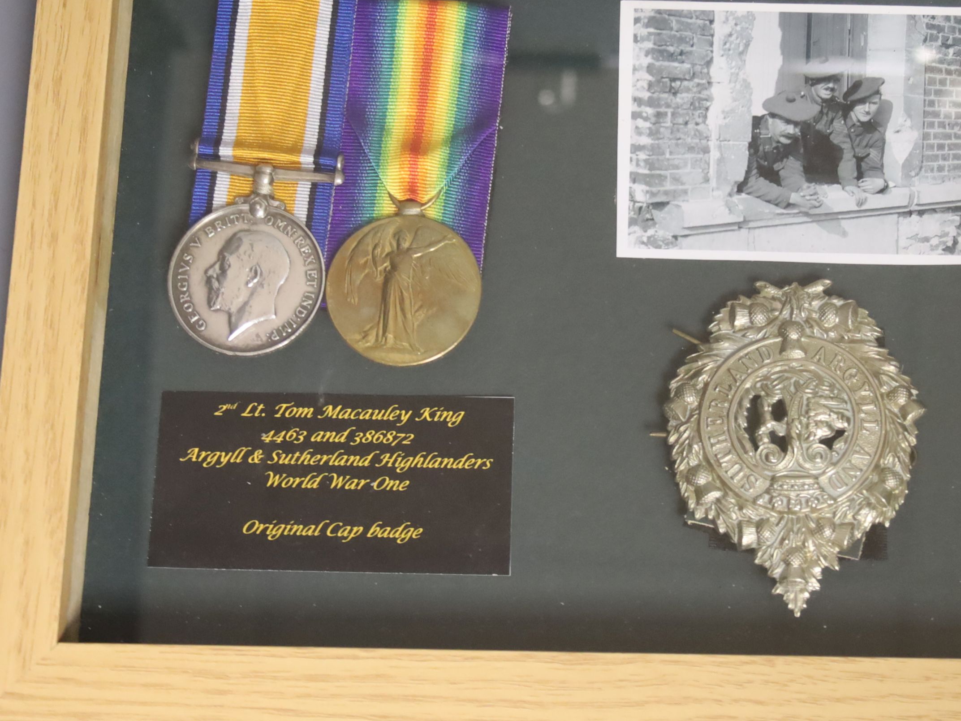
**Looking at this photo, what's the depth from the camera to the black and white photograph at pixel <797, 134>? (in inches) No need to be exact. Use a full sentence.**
The range from the camera to the black and white photograph at pixel <797, 134> is 13 inches.

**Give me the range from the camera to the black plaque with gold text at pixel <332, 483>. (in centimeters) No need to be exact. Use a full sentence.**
The black plaque with gold text at pixel <332, 483> lies at roughly 32 centimeters from the camera.

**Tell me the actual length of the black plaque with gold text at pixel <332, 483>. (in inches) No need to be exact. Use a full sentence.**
The longest measurement of the black plaque with gold text at pixel <332, 483> is around 3 inches.

